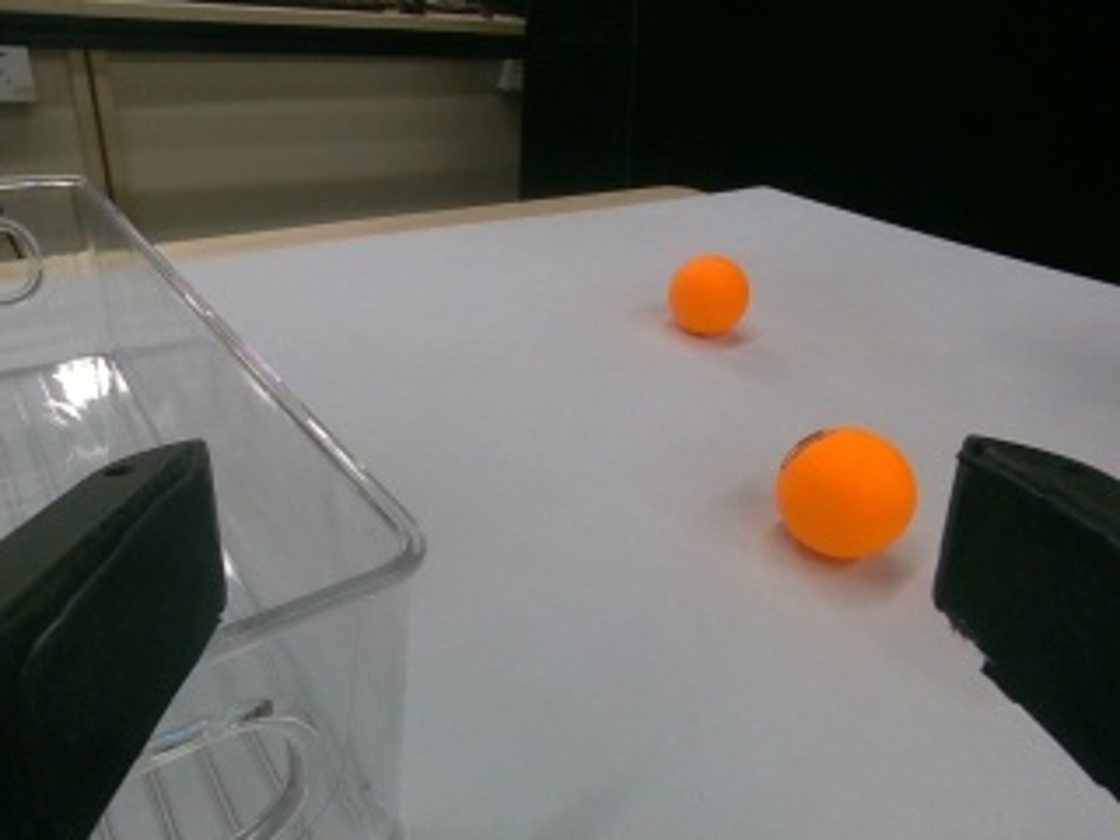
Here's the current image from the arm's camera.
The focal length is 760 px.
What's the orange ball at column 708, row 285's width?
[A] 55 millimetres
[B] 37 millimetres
[B]

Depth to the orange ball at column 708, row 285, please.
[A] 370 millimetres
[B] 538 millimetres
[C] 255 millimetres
[A]

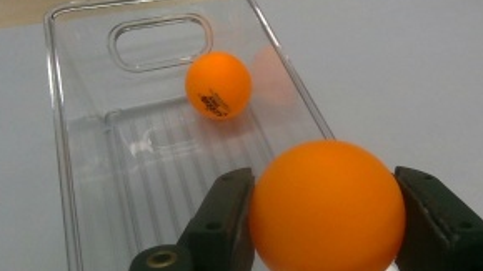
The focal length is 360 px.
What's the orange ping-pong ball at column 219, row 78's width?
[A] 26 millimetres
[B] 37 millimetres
[B]

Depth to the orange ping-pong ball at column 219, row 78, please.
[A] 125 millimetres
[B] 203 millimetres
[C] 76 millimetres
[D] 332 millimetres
[B]

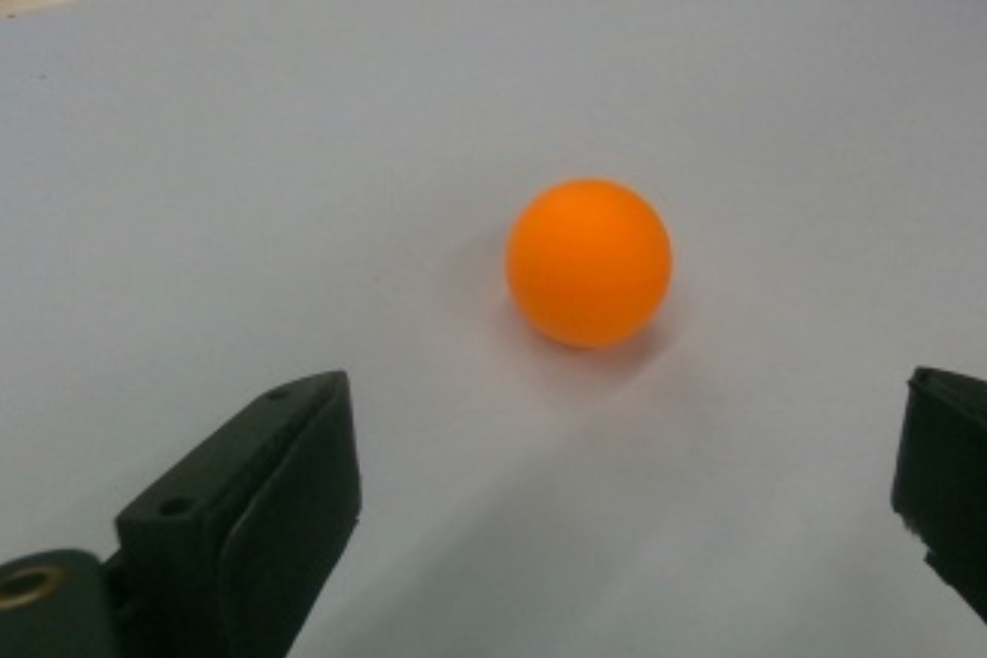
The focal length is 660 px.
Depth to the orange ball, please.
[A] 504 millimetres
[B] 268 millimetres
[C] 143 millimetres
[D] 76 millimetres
[C]

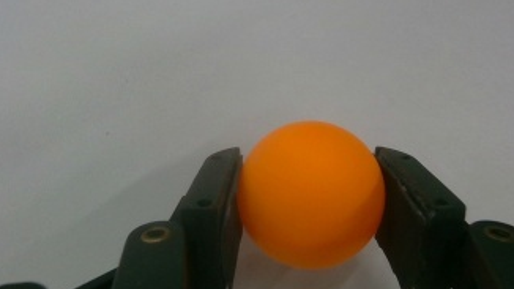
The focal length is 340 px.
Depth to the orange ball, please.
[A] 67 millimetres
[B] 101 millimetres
[A]

